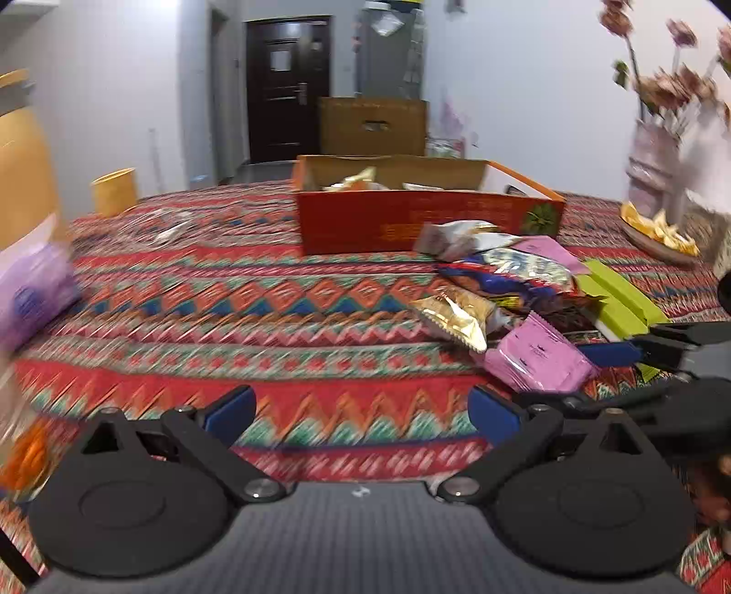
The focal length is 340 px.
Q: How far is pixel column 89, row 411 to pixel column 614, row 289 (centimetres)? Answer in a sentence.
A: The Euclidean distance from pixel column 89, row 411 to pixel column 614, row 289 measures 47.4 cm.
Q: Give me the range from the camera to pixel column 539, row 320. In centimetres, please. Answer in a sentence.
A: In camera coordinates, pixel column 539, row 320 has a depth of 23.1 cm.
Q: Give me the depth of pixel column 627, row 155. In centimetres, please. Answer in a sentence.
A: By my estimate, pixel column 627, row 155 is 71.8 cm from the camera.
Q: How much is the distance from pixel column 539, row 320 to pixel column 627, row 155 (centimetres)? Answer in a sentence.
A: Pixel column 539, row 320 and pixel column 627, row 155 are 93.3 cm apart.
